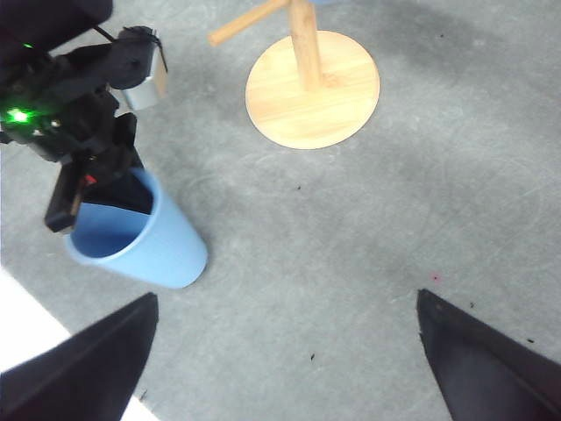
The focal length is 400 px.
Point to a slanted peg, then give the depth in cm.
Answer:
(249, 21), 31.6 cm

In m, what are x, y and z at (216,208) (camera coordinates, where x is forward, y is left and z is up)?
(0.419, 0.075, 0.001)

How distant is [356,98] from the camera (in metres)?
0.425

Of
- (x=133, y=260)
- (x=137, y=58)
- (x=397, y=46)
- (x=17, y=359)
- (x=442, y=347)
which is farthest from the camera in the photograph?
(x=397, y=46)

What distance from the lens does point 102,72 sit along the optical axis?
236 mm

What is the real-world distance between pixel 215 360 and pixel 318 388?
0.321 ft

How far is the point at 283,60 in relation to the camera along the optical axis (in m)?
0.455

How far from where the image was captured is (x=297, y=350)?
361mm

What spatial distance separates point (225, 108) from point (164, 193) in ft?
0.605

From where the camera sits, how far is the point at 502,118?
1.330ft

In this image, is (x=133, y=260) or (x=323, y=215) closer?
(x=133, y=260)

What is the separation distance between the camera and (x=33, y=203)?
45.4cm

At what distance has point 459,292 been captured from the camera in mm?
357

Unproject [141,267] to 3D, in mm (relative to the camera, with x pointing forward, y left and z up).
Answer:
(307, 113, -45)

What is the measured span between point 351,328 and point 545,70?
33.6 cm

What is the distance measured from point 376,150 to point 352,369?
21.6 cm

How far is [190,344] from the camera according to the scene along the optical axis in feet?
1.235
